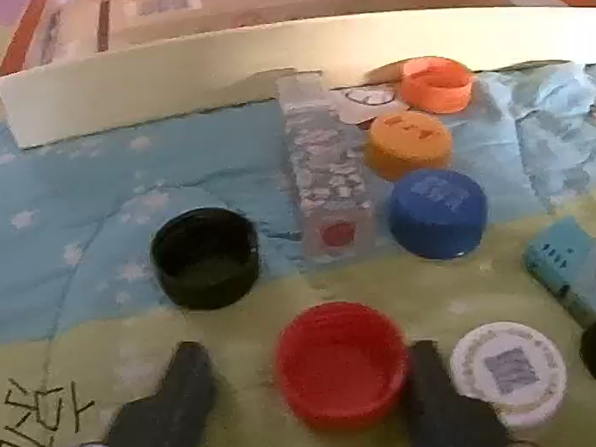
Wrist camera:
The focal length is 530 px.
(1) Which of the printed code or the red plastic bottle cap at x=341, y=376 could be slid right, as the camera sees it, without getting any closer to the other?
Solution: the printed code
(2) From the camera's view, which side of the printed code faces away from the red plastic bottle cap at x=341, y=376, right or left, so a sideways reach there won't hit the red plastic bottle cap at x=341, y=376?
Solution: right
